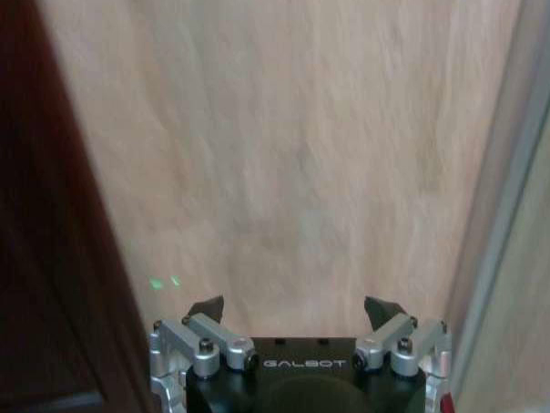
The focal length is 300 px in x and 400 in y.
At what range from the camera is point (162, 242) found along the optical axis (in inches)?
16.88

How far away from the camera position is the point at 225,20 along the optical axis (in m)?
0.328

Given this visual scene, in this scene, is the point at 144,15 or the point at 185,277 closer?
the point at 144,15

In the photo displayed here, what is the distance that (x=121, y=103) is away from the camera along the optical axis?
351 mm

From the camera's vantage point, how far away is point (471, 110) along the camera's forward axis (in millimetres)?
390

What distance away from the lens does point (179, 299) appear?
0.471 meters

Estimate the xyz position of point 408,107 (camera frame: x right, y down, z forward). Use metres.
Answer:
(0.175, -0.098, 0.385)

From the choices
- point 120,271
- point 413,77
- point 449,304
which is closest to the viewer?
point 413,77

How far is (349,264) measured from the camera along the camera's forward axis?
0.477 metres

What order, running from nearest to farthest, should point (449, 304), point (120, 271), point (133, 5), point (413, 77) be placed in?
point (133, 5), point (413, 77), point (120, 271), point (449, 304)

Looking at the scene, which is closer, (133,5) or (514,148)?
(133,5)

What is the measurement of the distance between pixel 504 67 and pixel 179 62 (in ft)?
1.316

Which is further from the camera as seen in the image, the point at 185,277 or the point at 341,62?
the point at 185,277

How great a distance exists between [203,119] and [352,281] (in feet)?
1.002

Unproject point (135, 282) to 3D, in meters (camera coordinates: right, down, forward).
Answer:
(-0.212, 0.086, 0.453)

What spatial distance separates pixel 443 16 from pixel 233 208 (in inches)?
12.46

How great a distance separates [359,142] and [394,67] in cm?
8.1

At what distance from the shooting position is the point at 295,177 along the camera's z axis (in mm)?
410

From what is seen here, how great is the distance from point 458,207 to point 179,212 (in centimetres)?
41.7

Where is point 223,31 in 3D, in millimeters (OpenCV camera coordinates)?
(-57, -147, 332)

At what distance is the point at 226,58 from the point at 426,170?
11.83 inches

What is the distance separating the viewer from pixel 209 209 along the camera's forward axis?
416 mm

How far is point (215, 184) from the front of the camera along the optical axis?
0.403 m
